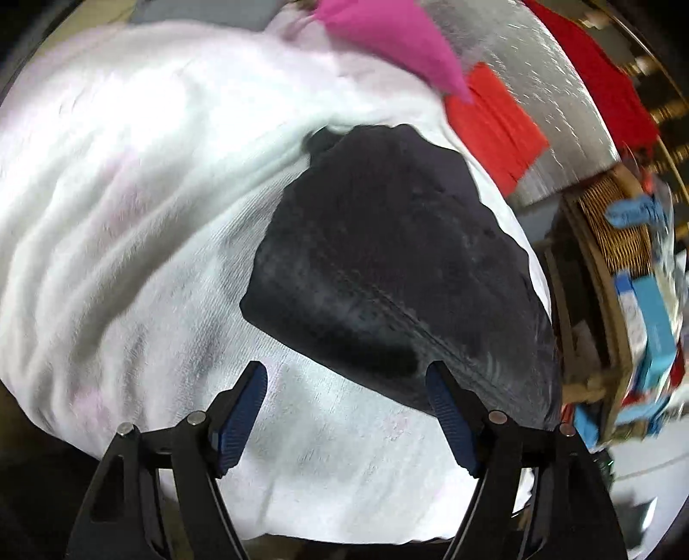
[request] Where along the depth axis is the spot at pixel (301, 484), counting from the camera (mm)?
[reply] 137 mm
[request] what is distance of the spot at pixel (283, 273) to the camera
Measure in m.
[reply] 0.128 m
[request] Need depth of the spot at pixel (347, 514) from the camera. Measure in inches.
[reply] 5.7 in
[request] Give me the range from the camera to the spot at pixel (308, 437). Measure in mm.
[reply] 149 mm
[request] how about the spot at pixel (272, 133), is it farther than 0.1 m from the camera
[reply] yes
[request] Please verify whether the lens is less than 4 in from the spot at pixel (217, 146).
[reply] no
